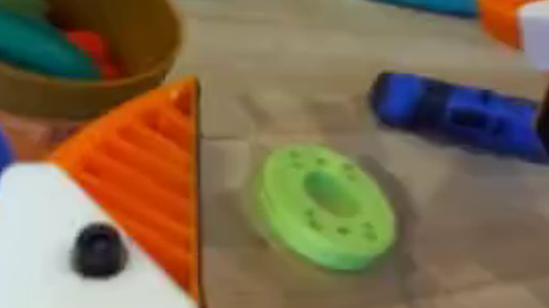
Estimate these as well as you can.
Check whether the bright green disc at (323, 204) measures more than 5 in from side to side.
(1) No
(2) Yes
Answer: 1
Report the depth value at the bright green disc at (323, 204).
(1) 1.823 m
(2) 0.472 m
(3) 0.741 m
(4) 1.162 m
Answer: 2
